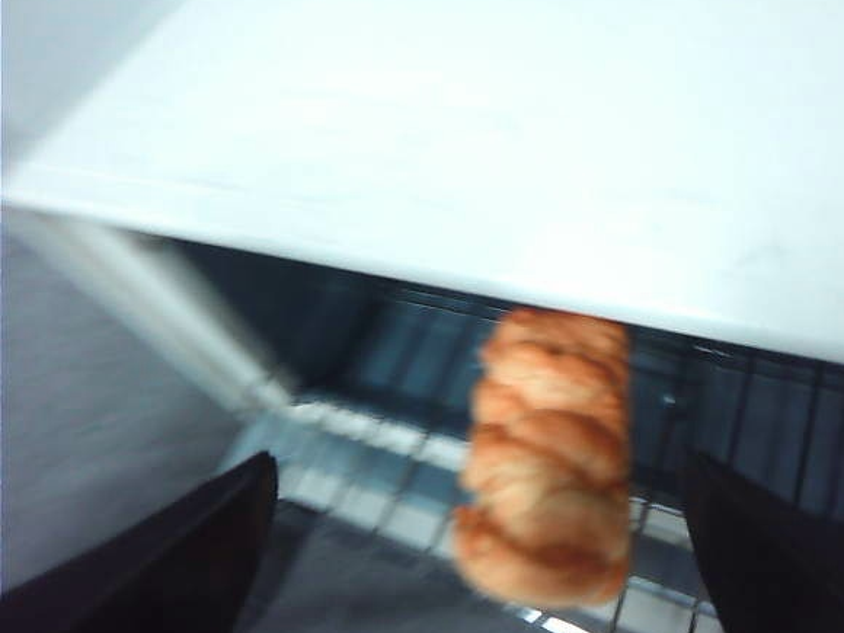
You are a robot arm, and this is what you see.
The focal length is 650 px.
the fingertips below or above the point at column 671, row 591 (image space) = above
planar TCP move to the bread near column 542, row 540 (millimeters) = right 18 / down 59
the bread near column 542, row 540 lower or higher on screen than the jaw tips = lower
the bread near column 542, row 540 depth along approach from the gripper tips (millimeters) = 51
